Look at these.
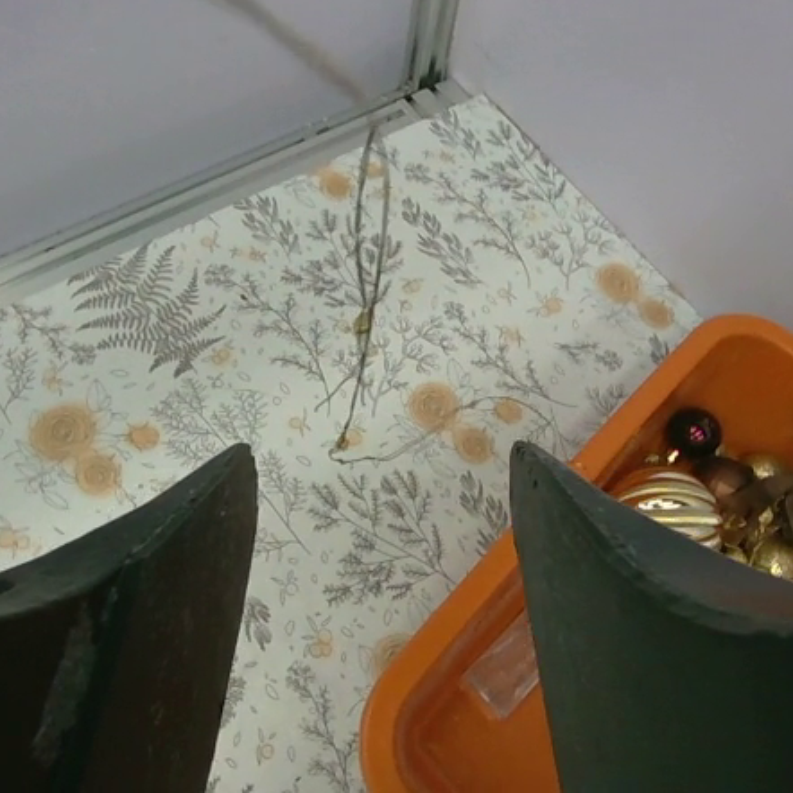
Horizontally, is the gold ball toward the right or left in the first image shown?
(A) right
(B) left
(A) right
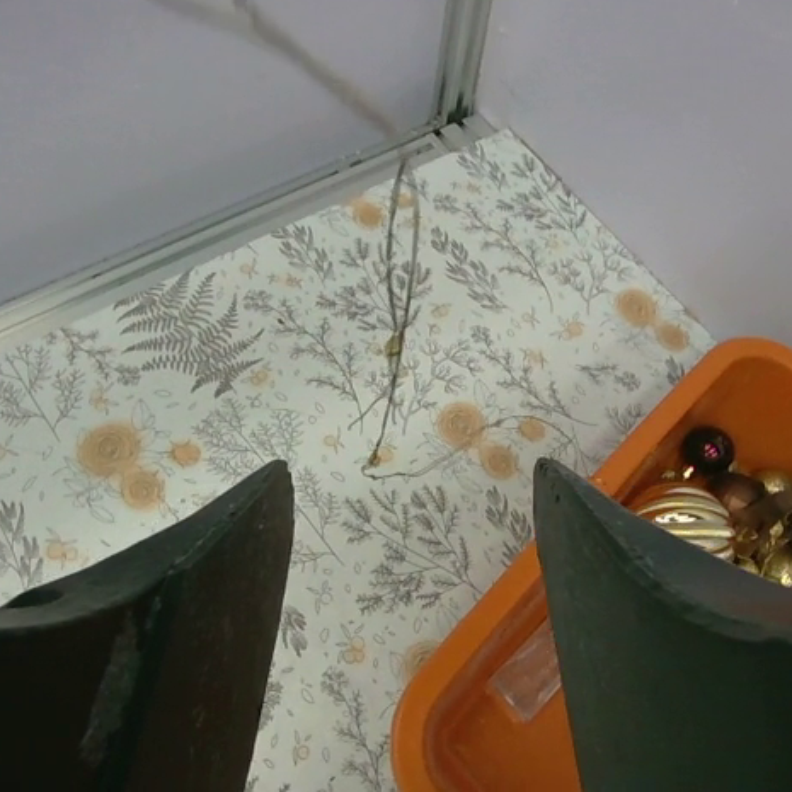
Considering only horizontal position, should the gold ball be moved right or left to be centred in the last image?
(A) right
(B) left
(B) left
